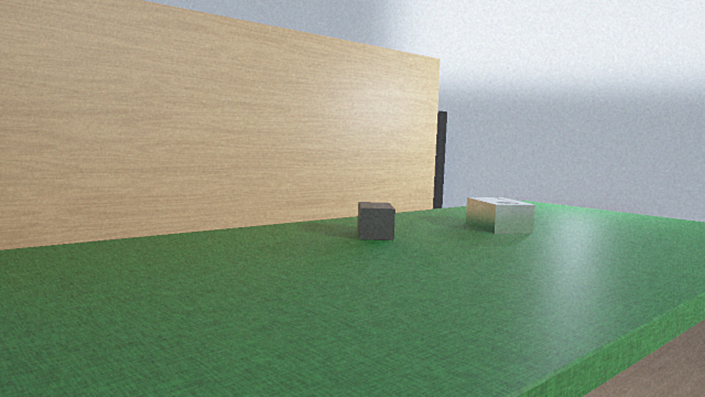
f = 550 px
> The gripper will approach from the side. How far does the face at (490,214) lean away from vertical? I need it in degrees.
Approximately 0 degrees
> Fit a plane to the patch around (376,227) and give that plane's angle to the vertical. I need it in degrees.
Approximately 0 degrees
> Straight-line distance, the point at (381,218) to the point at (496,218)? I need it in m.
Approximately 0.201 m
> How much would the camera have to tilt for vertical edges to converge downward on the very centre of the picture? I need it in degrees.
Approximately 84 degrees
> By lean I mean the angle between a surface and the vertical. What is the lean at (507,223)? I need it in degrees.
Approximately 0 degrees
